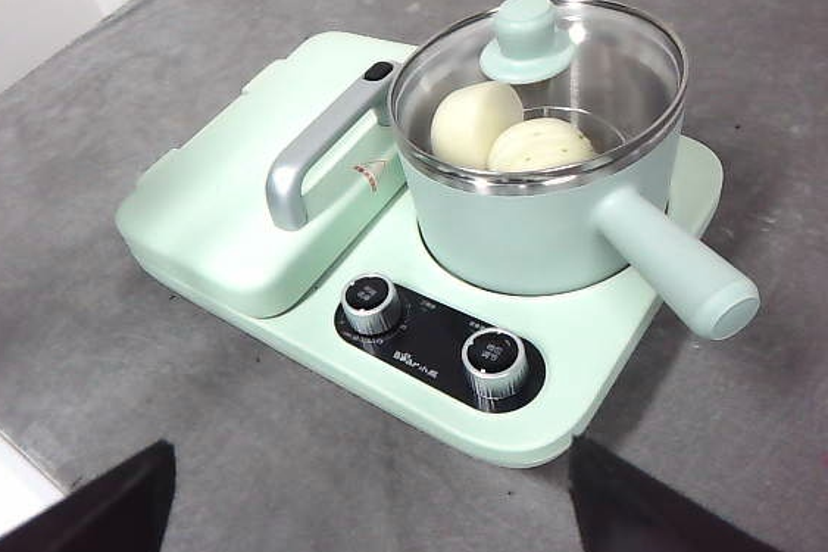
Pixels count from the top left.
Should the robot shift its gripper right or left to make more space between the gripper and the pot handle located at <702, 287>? left
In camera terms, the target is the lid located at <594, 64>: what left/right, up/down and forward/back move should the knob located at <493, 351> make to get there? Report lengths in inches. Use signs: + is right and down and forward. 2.6, -6.5, 1.7
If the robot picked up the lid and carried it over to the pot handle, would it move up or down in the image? down
